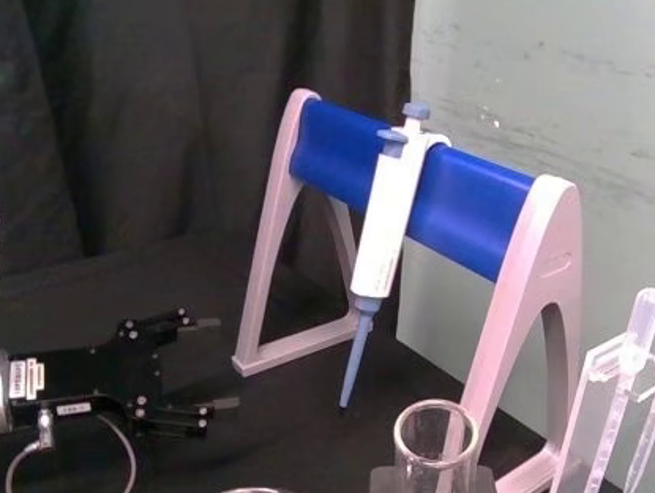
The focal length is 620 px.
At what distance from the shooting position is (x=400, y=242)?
0.445 metres

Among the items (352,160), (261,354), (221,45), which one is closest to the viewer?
(352,160)

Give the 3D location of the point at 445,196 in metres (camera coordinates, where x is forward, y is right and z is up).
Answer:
(0.424, 0.081, 0.034)

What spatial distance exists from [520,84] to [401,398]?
0.468m

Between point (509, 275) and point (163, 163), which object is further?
point (163, 163)

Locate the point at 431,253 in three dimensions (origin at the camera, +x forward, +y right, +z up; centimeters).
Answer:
(105.1, 17.8, -1.3)

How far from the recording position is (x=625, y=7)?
689mm

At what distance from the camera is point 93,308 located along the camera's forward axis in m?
0.758

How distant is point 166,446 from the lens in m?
0.544

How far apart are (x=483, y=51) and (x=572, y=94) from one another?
0.153 metres

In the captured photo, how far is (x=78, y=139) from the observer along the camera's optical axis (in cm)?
81.8

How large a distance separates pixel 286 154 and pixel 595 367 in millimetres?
330

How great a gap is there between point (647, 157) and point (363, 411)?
1.467ft

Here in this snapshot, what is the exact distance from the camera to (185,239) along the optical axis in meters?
0.932

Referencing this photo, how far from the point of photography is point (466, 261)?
0.408m

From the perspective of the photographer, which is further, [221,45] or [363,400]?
[221,45]

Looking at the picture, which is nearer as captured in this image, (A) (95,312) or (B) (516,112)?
(A) (95,312)

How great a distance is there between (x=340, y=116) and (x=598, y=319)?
19.92 inches

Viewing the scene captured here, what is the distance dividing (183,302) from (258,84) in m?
0.322

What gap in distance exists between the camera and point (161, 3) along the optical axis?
794mm

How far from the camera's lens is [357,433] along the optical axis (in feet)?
1.837

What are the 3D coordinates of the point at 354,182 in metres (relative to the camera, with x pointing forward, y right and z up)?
(0.501, 0.022, 0.050)

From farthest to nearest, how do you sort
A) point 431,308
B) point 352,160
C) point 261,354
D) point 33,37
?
1. point 431,308
2. point 33,37
3. point 261,354
4. point 352,160
